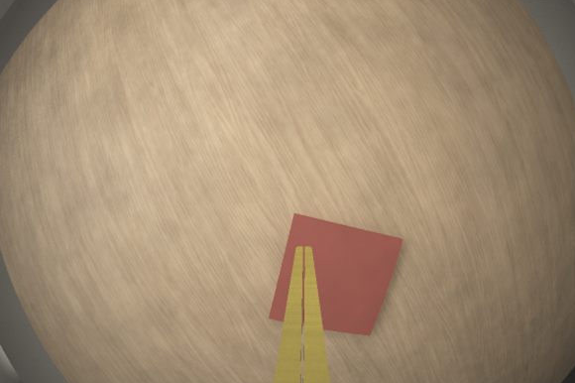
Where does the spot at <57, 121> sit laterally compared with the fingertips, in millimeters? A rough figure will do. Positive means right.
-330
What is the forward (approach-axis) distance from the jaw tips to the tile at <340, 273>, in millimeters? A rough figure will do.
60
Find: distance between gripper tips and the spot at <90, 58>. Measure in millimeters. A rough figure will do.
359
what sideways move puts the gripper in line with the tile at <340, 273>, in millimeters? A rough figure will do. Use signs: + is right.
33
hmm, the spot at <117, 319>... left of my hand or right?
left
